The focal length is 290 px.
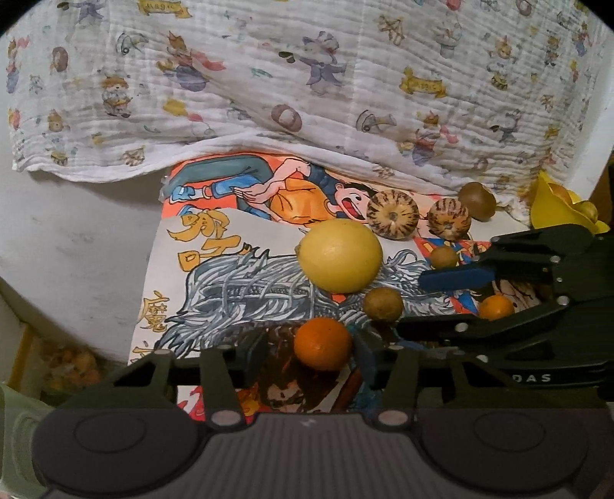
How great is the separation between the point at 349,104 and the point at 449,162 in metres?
0.18

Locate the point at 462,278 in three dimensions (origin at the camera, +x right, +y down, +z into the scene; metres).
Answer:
(0.107, 0.008, 0.180)

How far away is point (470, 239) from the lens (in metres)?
0.33

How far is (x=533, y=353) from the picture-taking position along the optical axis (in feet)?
0.32

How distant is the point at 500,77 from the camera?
10.22 inches

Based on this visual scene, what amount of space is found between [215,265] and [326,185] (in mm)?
176

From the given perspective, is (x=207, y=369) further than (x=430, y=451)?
Yes

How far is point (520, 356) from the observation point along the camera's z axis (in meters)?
0.10

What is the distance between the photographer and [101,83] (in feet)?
0.68

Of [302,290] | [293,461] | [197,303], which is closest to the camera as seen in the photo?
[293,461]

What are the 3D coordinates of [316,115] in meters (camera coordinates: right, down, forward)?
(0.007, -0.170, 0.289)

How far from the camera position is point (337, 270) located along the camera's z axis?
194mm

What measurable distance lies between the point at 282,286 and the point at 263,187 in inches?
4.96

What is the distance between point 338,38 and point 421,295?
0.27m

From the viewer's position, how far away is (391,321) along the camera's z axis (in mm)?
198

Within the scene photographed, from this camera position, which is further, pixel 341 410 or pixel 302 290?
pixel 302 290

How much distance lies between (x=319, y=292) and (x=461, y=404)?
0.512 feet

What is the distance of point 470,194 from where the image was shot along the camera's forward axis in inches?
14.42

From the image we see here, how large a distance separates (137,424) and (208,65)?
320mm

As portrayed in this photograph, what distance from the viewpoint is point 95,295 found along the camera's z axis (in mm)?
478

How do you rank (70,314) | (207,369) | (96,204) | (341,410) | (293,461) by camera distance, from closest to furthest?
(293,461) → (207,369) → (341,410) → (96,204) → (70,314)

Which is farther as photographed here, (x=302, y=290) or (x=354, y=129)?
(x=354, y=129)

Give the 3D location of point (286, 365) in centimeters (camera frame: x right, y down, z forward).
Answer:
(-1.3, 5.8, 15.8)
